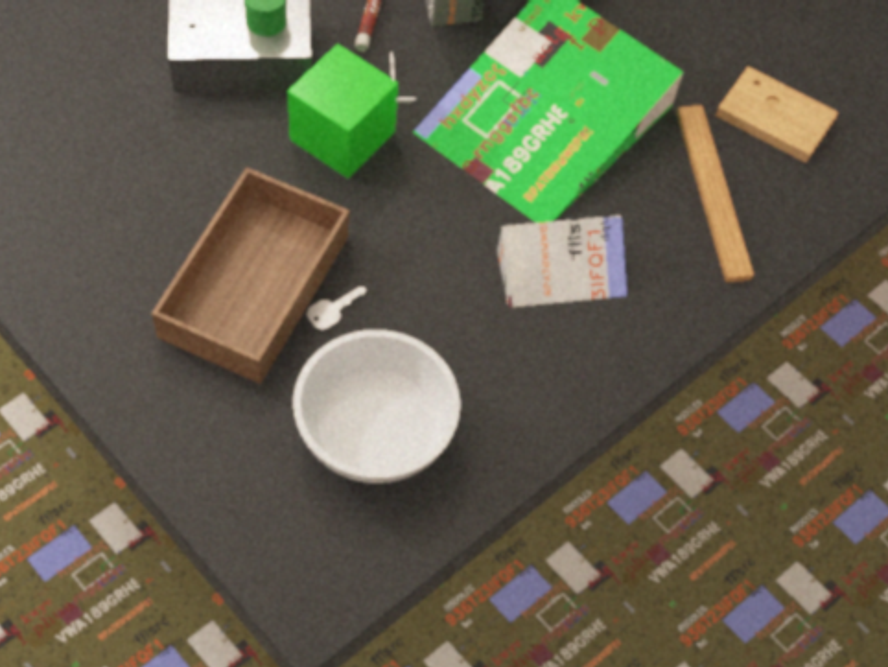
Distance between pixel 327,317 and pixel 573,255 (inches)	6.8
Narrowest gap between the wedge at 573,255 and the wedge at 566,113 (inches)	0.6
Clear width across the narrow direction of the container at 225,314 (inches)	2.9
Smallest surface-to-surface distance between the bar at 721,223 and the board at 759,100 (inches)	0.4
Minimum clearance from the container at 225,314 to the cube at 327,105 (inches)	1.7
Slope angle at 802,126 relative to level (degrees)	0
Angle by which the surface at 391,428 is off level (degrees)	0
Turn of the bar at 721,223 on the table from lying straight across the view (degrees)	81
